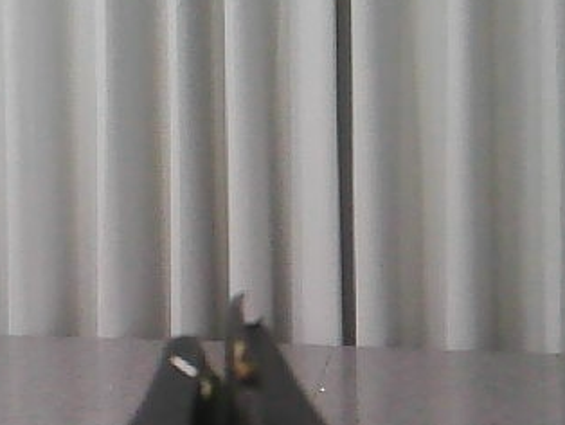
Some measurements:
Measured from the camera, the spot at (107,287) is one hundred twenty-two centimetres away.
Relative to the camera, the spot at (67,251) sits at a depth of one hundred twenty-six centimetres.
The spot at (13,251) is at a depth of one hundred twenty-three centimetres.
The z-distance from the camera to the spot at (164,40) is one hundred nineteen centimetres.
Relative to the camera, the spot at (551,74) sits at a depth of one hundred ten centimetres.
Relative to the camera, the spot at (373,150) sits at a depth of one hundred fifteen centimetres.
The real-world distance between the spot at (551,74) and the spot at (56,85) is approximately sixty-five centimetres.
